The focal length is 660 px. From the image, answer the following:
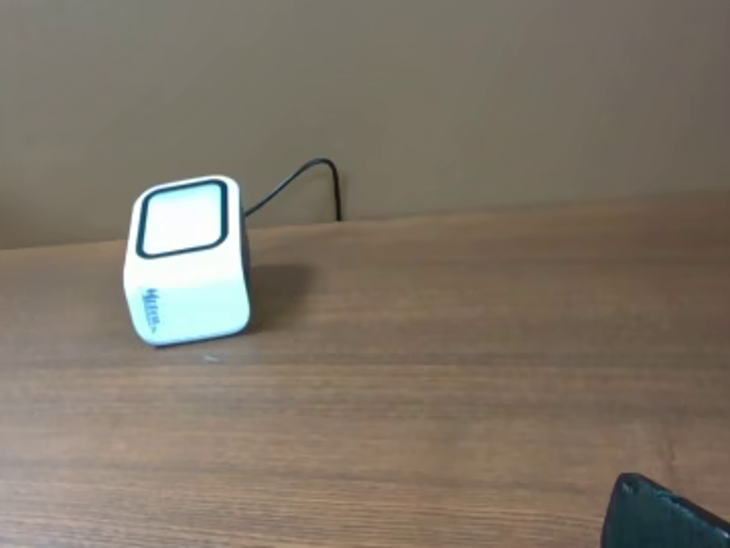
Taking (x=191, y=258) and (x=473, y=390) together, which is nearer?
(x=473, y=390)

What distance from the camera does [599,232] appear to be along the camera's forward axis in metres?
0.553

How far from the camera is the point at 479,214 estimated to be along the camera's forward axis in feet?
2.020

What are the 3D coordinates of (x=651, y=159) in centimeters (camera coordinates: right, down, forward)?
(23.7, -9.6, 57.6)

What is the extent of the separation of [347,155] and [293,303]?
0.164 metres

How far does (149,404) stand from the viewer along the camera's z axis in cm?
42.3

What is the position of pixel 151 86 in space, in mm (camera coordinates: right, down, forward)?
(-201, -176, 593)

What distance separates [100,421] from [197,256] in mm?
131

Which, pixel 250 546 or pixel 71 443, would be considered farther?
pixel 71 443

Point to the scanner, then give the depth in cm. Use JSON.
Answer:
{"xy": [189, 258], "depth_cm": 46.6}

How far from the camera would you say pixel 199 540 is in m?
0.321

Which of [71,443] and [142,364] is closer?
[71,443]

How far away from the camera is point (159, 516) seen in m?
0.337

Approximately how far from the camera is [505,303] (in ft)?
1.569

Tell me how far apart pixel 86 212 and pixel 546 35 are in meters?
0.477

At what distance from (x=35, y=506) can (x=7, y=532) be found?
0.064ft

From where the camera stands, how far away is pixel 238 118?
23.59 inches

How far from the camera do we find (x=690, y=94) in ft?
1.794
